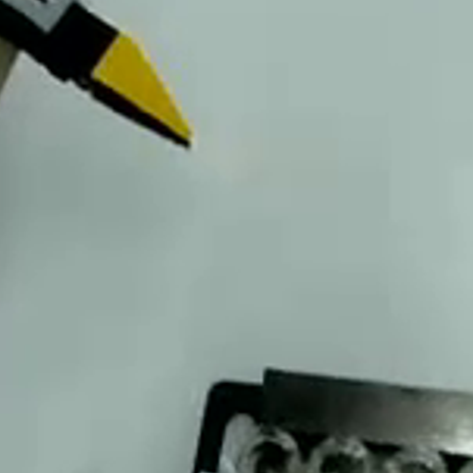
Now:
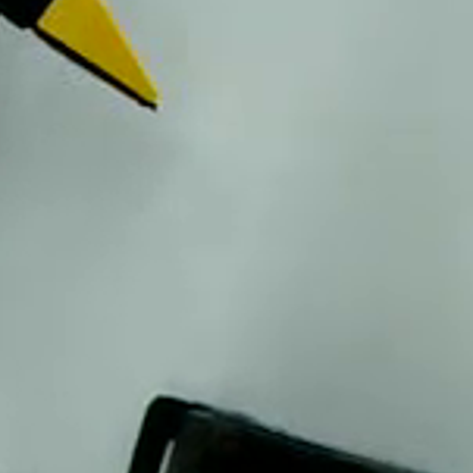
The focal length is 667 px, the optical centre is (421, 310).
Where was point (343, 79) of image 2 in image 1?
[329, 117]
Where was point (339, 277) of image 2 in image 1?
[352, 268]
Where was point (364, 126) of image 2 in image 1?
[353, 152]
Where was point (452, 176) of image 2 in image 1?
[429, 184]
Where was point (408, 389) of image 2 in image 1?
[421, 347]
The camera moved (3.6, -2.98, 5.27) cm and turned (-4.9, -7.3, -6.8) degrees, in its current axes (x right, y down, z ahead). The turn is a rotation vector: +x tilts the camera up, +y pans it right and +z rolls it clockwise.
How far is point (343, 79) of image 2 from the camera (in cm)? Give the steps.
Match in image 1: (329, 117)
Lens distortion: too large to triangulate
Depth ≈ 23.3 cm
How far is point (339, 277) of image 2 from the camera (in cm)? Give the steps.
Match in image 1: (352, 268)
Lens distortion: small
With the camera's turn undone = (352, 268) rotated by (4.9, 7.3, 6.8) degrees = (446, 208)
Parallax in x = 446 - 339 = 107 px
Pixels from centre = 446 - 421 = 25 px
Depth = (focal length · move right - pixels from centre · move ahead) / parallax = (667 · 3.6 - 25 · 5.27) / 107 = (2401.2 - 131.75) / 107 = 2269.45 / 107 = 21.2 cm
